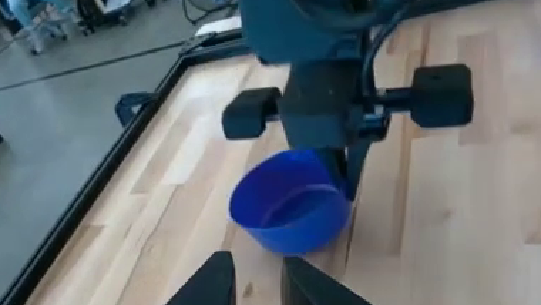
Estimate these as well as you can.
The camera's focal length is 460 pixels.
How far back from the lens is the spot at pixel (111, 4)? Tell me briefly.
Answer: Looks like 175.0 inches.
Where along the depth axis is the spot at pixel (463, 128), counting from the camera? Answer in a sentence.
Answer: It's roughly 19.1 inches from the lens.
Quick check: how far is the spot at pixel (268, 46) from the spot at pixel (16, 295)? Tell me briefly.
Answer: Around 16.6 inches, point to point.
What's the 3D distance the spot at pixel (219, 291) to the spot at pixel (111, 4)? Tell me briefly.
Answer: Roughly 190.7 inches.
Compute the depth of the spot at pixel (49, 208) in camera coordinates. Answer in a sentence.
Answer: That's 93.1 inches.
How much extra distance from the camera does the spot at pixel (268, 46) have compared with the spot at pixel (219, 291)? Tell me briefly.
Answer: Roughly 7.5 inches farther from the camera.
